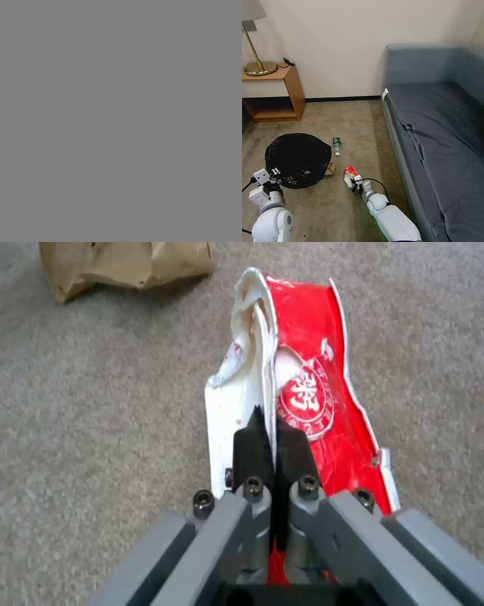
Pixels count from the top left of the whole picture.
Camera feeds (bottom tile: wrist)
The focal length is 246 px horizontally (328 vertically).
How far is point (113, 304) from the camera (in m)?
0.23
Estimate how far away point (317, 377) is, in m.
0.15
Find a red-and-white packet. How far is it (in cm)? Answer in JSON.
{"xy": [308, 389], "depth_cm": 14.6}
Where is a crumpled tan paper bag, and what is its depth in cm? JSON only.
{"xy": [121, 262], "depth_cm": 20.4}
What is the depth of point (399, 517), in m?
0.07
